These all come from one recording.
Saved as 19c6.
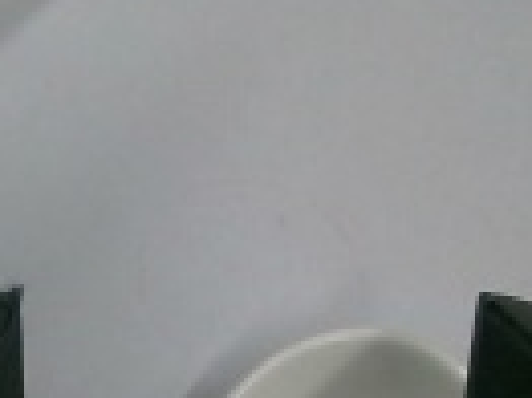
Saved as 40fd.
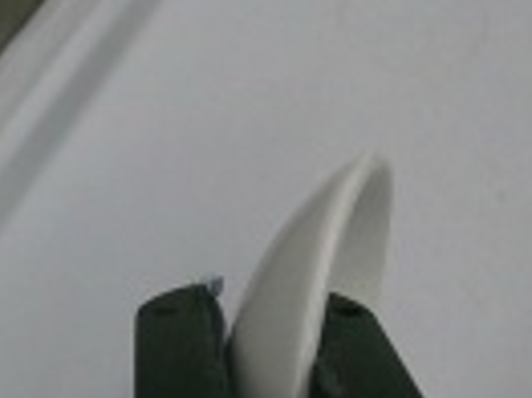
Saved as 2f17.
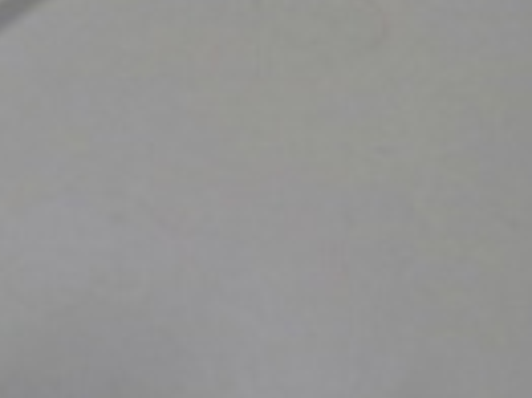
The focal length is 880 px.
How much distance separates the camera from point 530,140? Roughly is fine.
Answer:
Approximately 0.24 m.
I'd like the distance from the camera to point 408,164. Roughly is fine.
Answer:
Point 408,164 sits about 0.22 m away.
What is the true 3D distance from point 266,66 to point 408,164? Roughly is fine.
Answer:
I get 0.05 m.
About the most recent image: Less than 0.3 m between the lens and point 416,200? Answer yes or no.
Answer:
yes
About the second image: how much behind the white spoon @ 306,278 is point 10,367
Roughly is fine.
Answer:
My estimate is 0.09 m.
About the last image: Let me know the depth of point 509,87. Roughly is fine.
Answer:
Depth: 0.26 m.
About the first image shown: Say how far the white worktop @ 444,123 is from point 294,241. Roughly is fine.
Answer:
roughly 0.04 m
